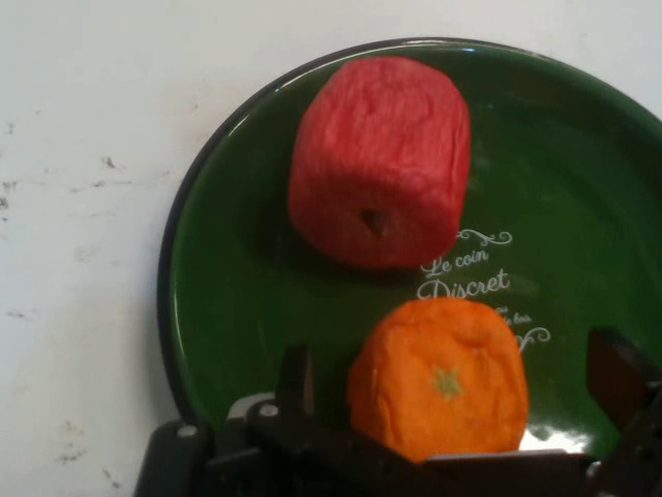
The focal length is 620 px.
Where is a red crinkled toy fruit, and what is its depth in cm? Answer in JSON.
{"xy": [378, 159], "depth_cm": 20.6}
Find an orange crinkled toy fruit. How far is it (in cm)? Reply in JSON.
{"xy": [440, 378], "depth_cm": 18.8}
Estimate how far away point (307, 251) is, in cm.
25.6
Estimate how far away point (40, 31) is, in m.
0.305
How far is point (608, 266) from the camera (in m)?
0.262
